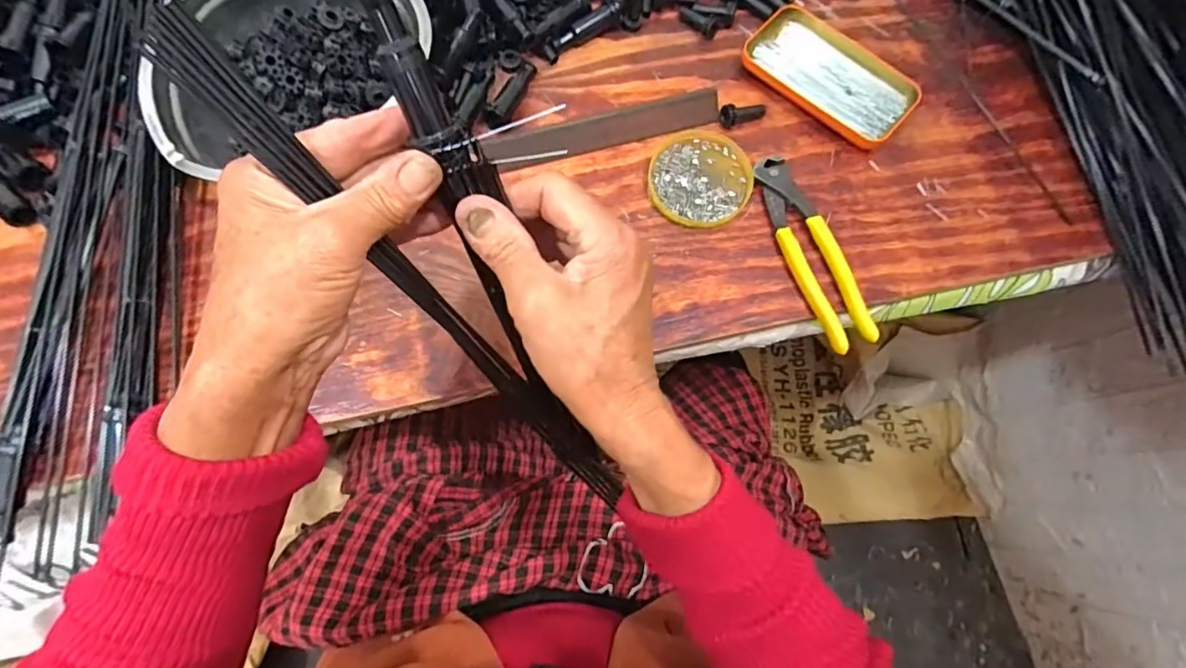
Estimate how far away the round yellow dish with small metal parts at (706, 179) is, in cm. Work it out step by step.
Edge pixels: (646, 179), (754, 179)
True span: about 8.9 cm
Span in the image = 754 - 646 = 108 px
Focal length: about 560 px
Distance from the camera = focal length * true span / span in the image = 560 * 8.9 / 108 = 46.1 cm
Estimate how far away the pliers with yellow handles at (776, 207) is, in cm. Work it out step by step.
Edge pixels: (757, 162), (849, 346)
True span: about 16.1 cm
Span in the image = sqrt((849 - 757)^2 + (346 - 162)^2) = 206 px
Distance from the camera = focal length * true span / span in the image = 560 * 16.1 / 206 = 43.8 cm
